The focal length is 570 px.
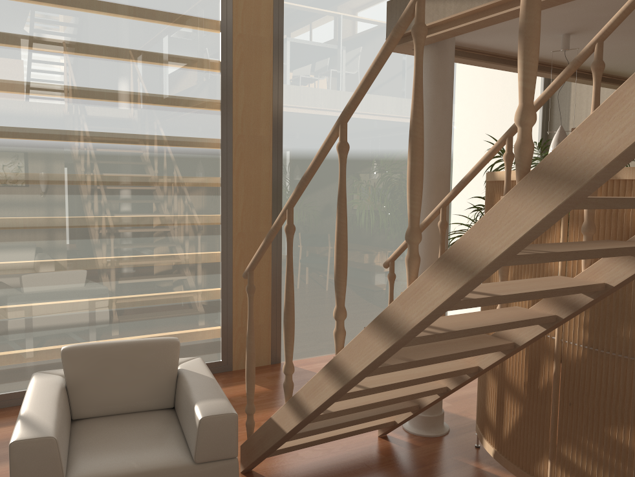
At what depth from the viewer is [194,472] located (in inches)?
94.7

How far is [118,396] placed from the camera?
2857 mm

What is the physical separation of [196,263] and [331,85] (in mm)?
1972

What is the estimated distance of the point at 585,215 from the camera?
2.34 m

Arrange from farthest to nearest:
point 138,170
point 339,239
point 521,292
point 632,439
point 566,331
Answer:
point 138,170, point 566,331, point 632,439, point 339,239, point 521,292

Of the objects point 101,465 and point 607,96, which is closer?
point 101,465

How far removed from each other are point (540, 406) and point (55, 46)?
3754mm

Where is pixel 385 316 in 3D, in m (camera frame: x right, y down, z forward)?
(0.23, 0.26, 1.96)

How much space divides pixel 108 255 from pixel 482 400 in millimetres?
2773

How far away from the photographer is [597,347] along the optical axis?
8.15 ft

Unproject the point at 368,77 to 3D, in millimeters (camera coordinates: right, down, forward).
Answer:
(179, -564, 2022)

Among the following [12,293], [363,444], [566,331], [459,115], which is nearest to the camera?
[566,331]

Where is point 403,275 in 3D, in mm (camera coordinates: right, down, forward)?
(853, 367, 5718)

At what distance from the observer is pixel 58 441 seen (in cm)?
222

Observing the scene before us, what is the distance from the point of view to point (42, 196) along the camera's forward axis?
396 centimetres

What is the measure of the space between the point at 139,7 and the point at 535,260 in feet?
11.9

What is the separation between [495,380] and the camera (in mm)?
3117

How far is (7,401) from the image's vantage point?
3.94 m

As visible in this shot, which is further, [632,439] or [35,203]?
[35,203]

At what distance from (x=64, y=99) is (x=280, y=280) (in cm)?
221

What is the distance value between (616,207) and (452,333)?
0.80 m

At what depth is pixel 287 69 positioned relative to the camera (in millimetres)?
4870

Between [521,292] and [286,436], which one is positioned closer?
[521,292]
